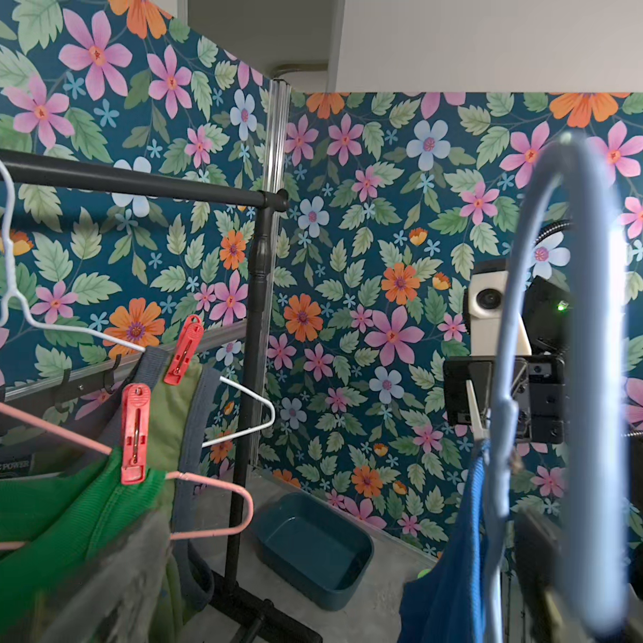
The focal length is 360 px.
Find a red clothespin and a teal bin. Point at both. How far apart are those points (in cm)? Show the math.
Red clothespin: at (136, 391), depth ≈ 23.0 cm
Teal bin: at (315, 547), depth ≈ 82.3 cm
Gap in the image plane ≈ 44.5 cm
Depth gap = 82.3 - 23.0 = 59.3 cm
Total distance = sqrt(gap in the image plane^2 + depth gap^2) = sqrt(44.5^2 + 59.3^2) = 74.1 cm
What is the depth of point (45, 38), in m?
0.446
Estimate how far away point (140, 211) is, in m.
0.618
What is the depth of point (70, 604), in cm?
6.2
